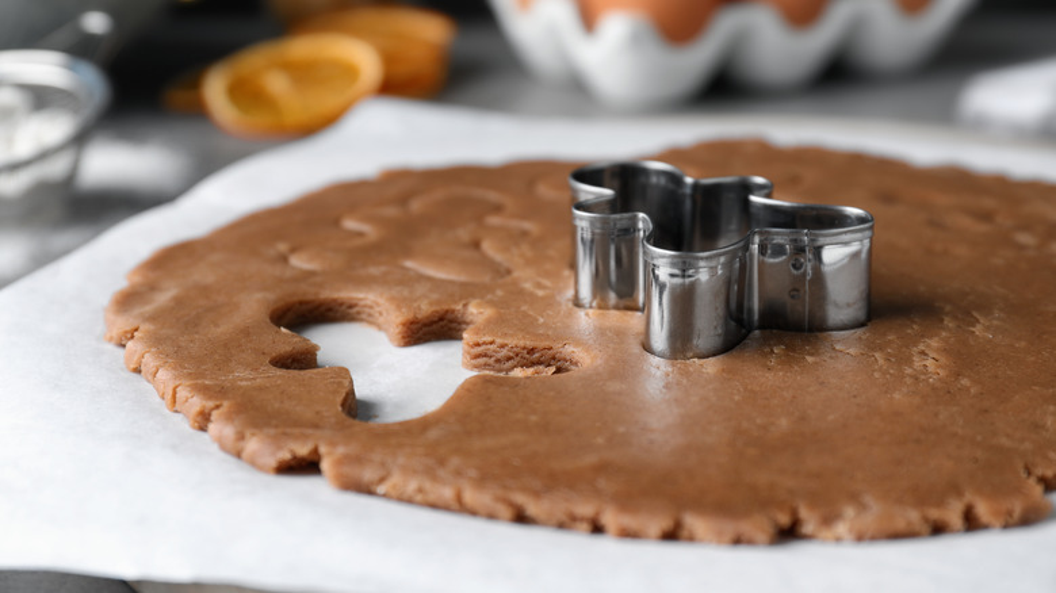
How far is the stainless steel cookie cutter at x=715, y=256 from where the picture was taken? I need it in cm. -> 39.5
how far away is the dried orange slice at x=290, y=84 from the camera in this shot
I need it in cm. -> 66.0
Which is closer to where the photo was taken from, pixel x=11, y=484 or pixel x=661, y=10? -> pixel x=11, y=484
Is the camera closer to pixel x=309, y=172 than to pixel x=723, y=419? (Y/N) -> N.
